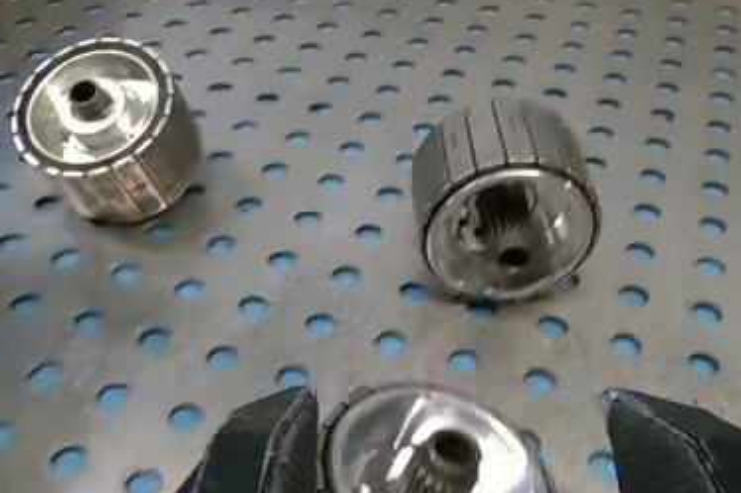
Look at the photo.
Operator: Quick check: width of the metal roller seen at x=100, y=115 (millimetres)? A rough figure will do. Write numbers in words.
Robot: forty-one millimetres
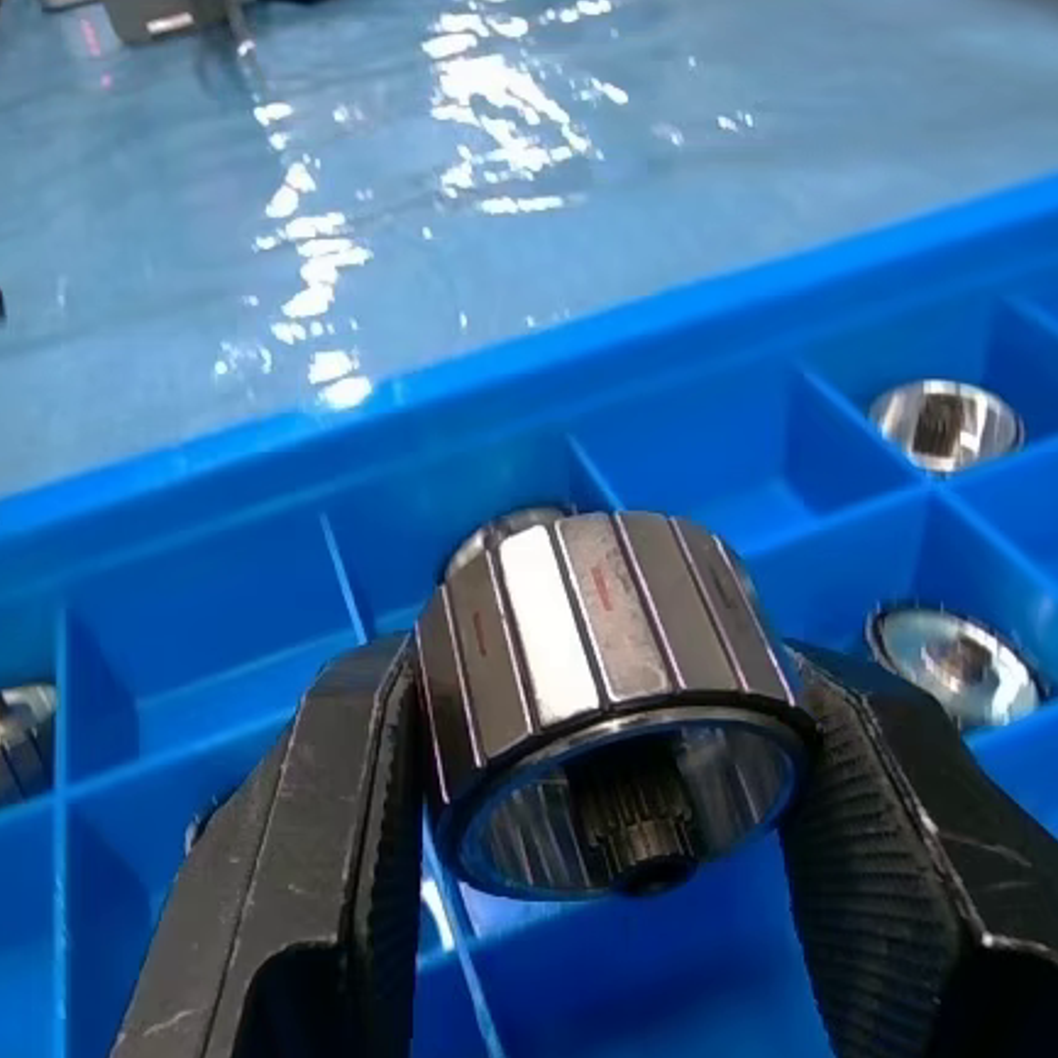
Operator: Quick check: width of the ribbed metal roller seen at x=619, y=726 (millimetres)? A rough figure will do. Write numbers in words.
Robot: thirty-one millimetres
